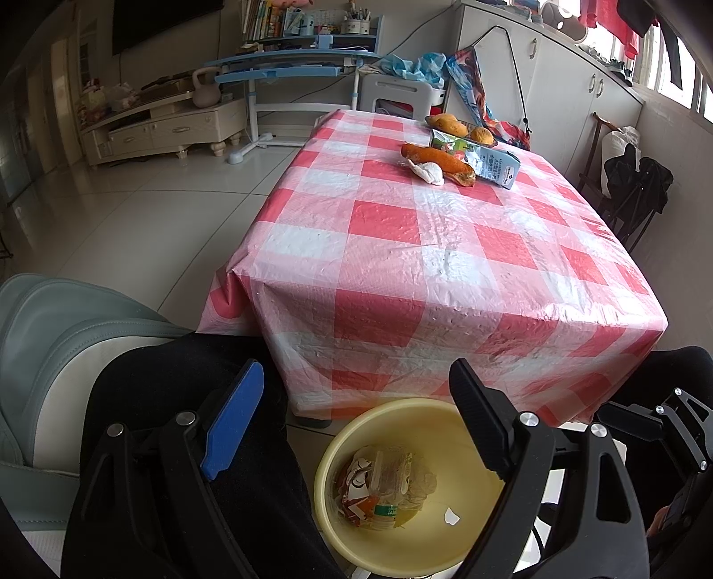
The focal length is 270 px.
Which is the more distant of the point at (530, 119) and the point at (397, 417)?
The point at (530, 119)
For this image, is the point at (351, 322) less than 10 cm away from the camera? Answer yes or no.
No
Is the point at (486, 150) nearer to the camera than the point at (255, 140), or the other way round?
The point at (486, 150)
Depth comparison between the point at (418, 401) and the point at (193, 91): which is farther?
The point at (193, 91)
Q: distance between the point at (418, 401) and the point at (351, 322)? Answer in cm.
Roughly 16.1 cm
